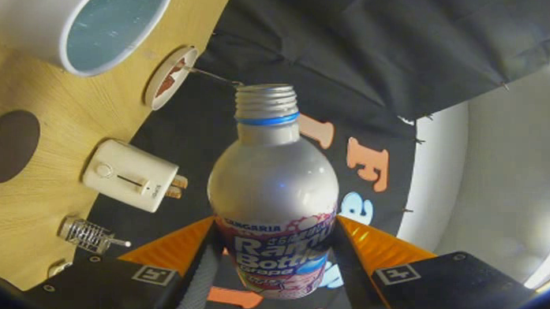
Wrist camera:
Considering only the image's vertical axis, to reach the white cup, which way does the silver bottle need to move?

up

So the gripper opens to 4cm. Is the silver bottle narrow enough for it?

no

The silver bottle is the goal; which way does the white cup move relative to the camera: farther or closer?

farther

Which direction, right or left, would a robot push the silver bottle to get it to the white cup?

left

